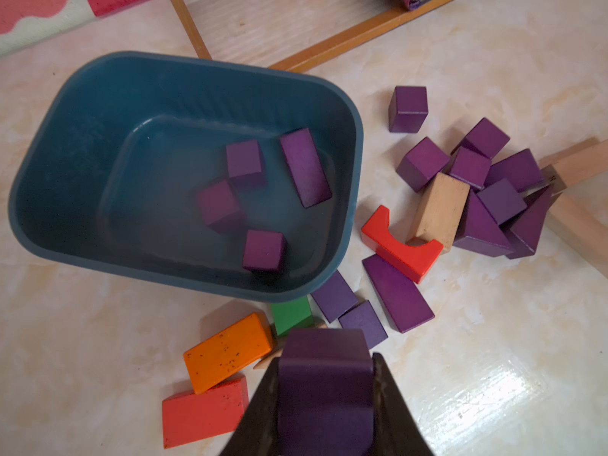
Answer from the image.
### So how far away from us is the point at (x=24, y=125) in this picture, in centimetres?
I'd say 29 centimetres.

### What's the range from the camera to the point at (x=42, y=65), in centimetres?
Somewhere near 31 centimetres.

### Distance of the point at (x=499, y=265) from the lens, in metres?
It's roughly 0.22 metres from the lens.

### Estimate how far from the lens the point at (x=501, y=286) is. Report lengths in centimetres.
21 centimetres or so.

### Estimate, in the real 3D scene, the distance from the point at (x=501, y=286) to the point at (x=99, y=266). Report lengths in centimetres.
Approximately 31 centimetres.

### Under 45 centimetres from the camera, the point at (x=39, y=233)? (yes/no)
yes

